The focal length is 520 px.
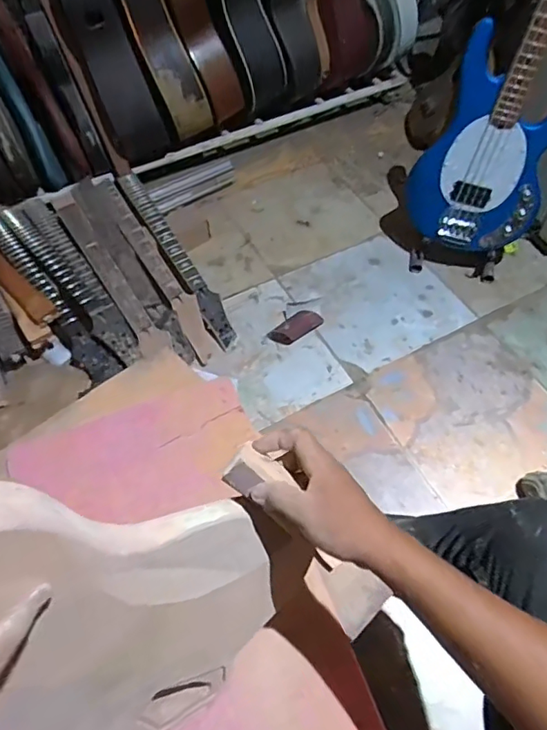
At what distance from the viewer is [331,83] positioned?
5.671 feet

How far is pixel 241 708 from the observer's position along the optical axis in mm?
565

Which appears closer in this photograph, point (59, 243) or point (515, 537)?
point (515, 537)

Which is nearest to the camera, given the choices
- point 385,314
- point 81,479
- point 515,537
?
point 515,537

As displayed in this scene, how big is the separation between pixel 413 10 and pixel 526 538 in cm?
174.4

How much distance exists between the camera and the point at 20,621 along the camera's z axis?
293mm

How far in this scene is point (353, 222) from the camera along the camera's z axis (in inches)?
60.78

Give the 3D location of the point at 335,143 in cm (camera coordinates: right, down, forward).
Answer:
(22.2, -79.3, 184.7)

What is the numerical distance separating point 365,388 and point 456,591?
87.2cm

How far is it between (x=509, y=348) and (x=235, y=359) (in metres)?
0.679

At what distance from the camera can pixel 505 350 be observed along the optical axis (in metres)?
1.271

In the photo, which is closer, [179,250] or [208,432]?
[208,432]

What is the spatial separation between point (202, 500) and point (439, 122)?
1.448m

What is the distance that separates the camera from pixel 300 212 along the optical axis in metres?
1.583

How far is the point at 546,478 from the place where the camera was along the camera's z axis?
3.379 ft

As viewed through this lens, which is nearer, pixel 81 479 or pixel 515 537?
pixel 515 537

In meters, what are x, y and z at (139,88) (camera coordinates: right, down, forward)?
(-0.371, -0.761, 1.421)

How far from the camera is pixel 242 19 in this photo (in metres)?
1.437

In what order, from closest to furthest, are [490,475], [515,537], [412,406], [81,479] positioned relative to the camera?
[515,537], [81,479], [490,475], [412,406]

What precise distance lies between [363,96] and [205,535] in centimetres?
180.1

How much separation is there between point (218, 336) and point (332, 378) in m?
0.305

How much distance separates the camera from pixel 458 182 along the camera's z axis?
4.169 feet

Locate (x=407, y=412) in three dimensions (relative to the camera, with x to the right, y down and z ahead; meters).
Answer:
(0.314, 0.111, 1.211)
